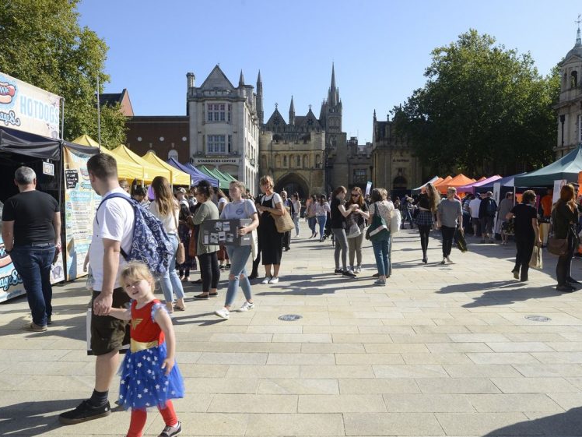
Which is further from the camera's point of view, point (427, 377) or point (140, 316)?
point (427, 377)

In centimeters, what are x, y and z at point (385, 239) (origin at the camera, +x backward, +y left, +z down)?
(-842, -166, 37)

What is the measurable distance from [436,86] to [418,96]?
2.22 m

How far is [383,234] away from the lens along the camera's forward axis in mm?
8381

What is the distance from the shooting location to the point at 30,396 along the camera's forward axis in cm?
382

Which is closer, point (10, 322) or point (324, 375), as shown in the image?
point (324, 375)

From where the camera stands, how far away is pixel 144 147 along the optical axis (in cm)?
4723

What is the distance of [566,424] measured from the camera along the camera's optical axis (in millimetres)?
3172

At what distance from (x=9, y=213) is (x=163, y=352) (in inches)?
135

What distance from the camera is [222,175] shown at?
88.4 feet

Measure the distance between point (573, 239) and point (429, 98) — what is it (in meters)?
33.8

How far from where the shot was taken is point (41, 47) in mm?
22615

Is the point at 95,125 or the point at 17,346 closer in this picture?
the point at 17,346

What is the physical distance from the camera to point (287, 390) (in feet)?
12.6

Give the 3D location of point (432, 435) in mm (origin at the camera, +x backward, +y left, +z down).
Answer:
(-3089, -916, 1394)

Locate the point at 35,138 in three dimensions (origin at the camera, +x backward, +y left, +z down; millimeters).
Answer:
(-7843, 3997, -1257)

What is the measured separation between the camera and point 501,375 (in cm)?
410

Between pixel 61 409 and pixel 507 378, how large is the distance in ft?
11.5

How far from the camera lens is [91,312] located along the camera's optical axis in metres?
3.43

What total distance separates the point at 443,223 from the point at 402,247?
4532mm

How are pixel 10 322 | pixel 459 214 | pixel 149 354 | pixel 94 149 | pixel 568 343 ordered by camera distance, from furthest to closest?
pixel 459 214 > pixel 94 149 > pixel 10 322 > pixel 568 343 > pixel 149 354

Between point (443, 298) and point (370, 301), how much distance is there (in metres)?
1.15

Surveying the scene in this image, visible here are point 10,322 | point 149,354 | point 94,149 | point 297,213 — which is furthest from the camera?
point 297,213
